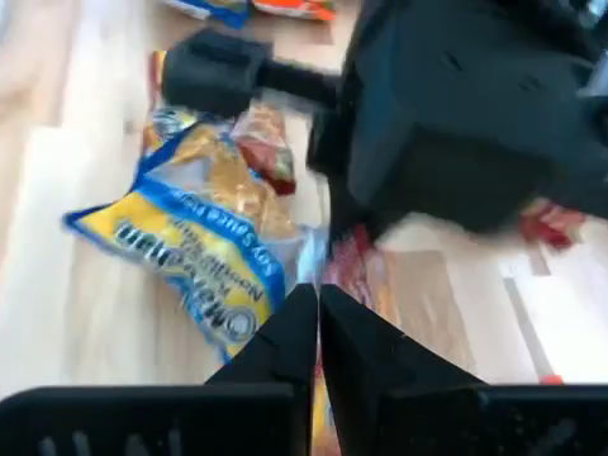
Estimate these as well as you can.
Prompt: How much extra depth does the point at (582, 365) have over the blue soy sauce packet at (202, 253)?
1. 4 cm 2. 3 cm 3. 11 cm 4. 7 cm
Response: 4

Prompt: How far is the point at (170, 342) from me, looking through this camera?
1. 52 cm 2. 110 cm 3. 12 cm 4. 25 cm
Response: 4

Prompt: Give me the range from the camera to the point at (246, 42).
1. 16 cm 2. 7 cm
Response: 1

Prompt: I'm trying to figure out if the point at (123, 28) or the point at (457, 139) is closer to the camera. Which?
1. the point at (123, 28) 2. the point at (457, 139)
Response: 2

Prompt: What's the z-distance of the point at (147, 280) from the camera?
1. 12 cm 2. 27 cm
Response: 2

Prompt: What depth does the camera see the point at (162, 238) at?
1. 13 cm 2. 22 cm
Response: 2

